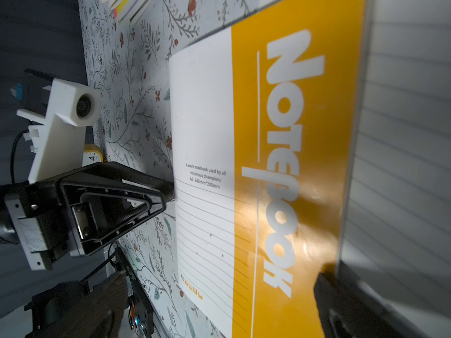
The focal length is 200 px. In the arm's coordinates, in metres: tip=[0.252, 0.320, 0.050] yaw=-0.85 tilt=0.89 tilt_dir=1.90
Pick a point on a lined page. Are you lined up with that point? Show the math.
Lined page: pixel (436, 150)
Spot straight below the gripper: (270, 252)
Gap right in the image: about 0.062 m
Gap up in the image: about 0.061 m
Image right, in the arm's axes = (cos(yaw), sin(yaw)) = (cos(-0.85), sin(-0.85)) = (0.660, -0.751)
Image up, in the arm's axes = (-sin(yaw), cos(yaw)) = (0.751, 0.660)
Move = gap right * image right + gap up * image up = 0.062 * (0.660, -0.751) + 0.061 * (0.751, 0.660) = (0.087, -0.006) m
Goal = tip + move = (0.252, 0.320) + (0.087, -0.006) = (0.339, 0.314) m
Distance to move = sqrt(0.087^2 + (-0.006)^2) = 0.087 m
Lined up (within 0.02 m)? 0.087 >= 0.02, so no
